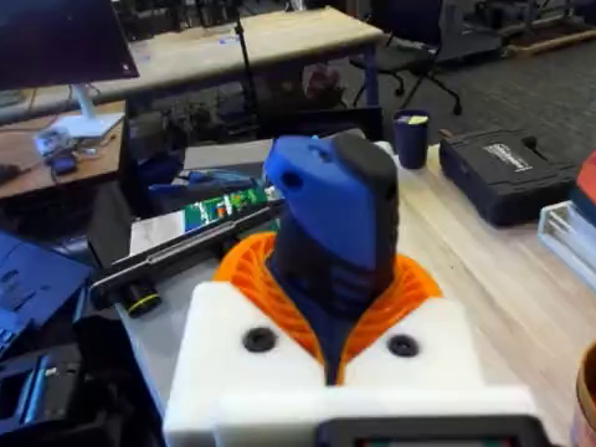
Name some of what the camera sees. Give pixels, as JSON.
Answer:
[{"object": "blue screwdriver", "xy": [332, 236]}]

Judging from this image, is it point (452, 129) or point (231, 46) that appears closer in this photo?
point (231, 46)

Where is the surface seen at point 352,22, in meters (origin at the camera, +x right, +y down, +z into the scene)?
(0.282, -1.047, 2.339)

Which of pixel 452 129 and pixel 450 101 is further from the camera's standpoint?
pixel 450 101

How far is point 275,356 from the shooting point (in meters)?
0.11

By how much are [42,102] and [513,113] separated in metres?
2.78

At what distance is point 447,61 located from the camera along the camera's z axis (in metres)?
3.81

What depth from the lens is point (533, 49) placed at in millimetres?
3841

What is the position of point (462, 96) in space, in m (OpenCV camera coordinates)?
(1.253, -0.971, 3.377)

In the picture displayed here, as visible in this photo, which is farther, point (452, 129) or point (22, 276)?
point (452, 129)

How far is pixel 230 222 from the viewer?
0.32 metres

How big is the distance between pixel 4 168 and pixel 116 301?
50.13 inches

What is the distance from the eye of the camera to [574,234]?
635 mm

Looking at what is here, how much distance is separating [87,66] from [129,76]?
0.14 meters

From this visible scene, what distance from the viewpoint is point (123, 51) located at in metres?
1.40

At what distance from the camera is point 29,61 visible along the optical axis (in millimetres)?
1481

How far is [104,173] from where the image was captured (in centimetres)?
127.5

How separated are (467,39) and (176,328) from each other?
445.5 centimetres
